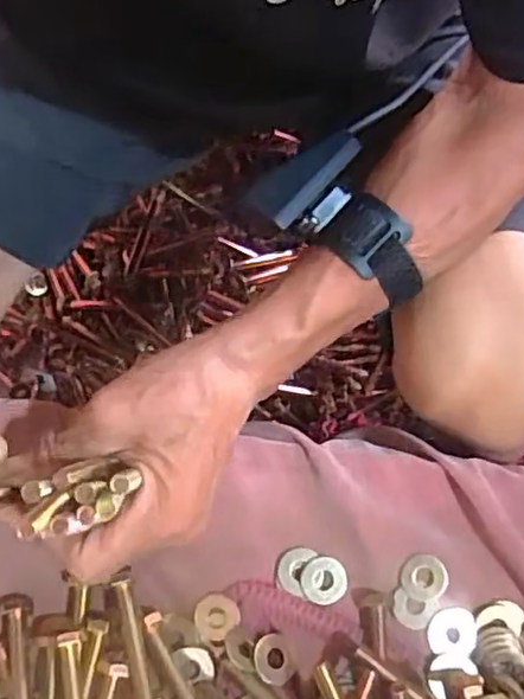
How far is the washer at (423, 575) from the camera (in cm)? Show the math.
Edge pixels: (398, 577), (448, 577)
Real size ≈ 2.8 cm
Size in the image = 448 - 398 = 50 px
Focal length ≈ 720 px
Depth = focal length × real size / size in the image = 720 × 2.8 / 50 = 40.3 cm
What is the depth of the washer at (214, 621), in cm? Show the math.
Edge pixels: (217, 593), (217, 642)
Real size ≈ 2.7 cm
Size in the image = 642 - 593 = 49 px
Depth = focal length × real size / size in the image = 720 × 2.7 / 49 = 39.7 cm
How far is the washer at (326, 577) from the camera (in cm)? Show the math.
Edge pixels: (323, 555), (323, 605)
Real size ≈ 2.8 cm
Size in the image = 605 - 555 = 50 px
Depth = focal length × real size / size in the image = 720 × 2.8 / 50 = 40.3 cm
